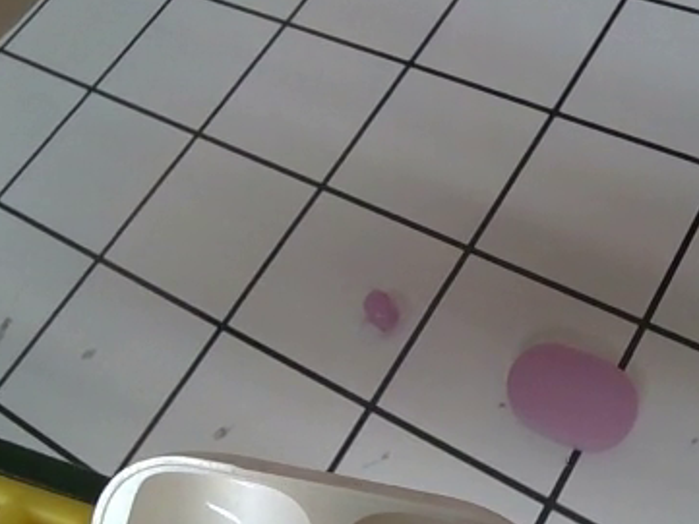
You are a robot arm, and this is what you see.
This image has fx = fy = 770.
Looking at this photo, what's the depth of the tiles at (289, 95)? ~19.6 inches.
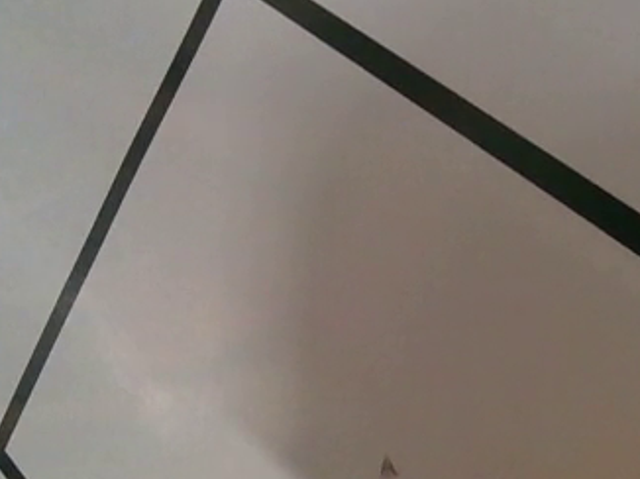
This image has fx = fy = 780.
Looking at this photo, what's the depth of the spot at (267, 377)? ~4.5 inches.
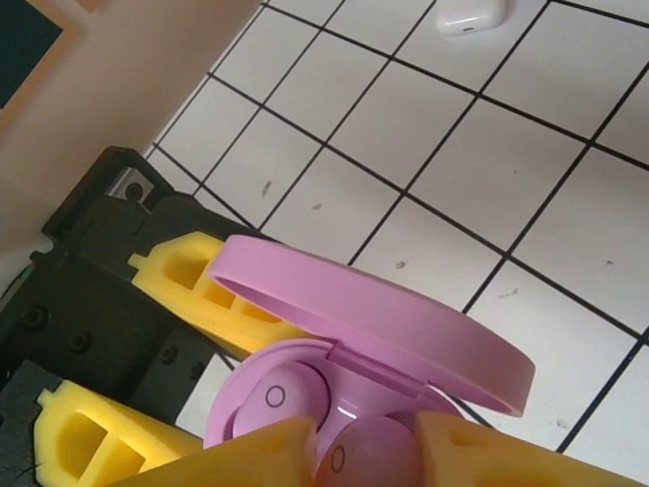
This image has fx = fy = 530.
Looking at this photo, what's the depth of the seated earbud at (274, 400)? ~4.0 inches.
